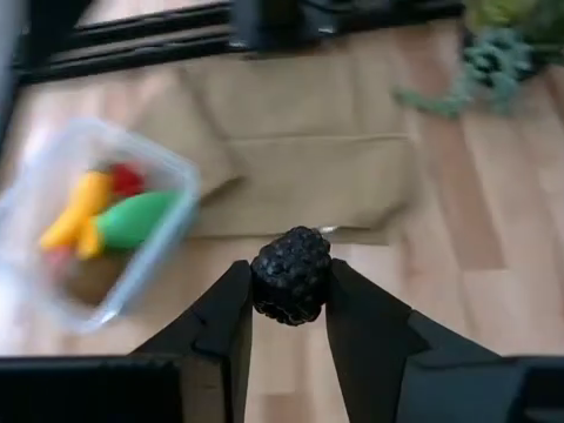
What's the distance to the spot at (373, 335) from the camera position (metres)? 0.072 metres.
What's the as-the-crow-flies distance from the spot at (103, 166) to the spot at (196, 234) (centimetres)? 13.2 centimetres.
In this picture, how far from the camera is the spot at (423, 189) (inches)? 14.7 inches.
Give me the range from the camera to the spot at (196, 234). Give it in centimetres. 38.0 centimetres.
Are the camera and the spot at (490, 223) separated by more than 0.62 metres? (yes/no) No.
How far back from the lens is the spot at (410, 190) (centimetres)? 37.3 centimetres.
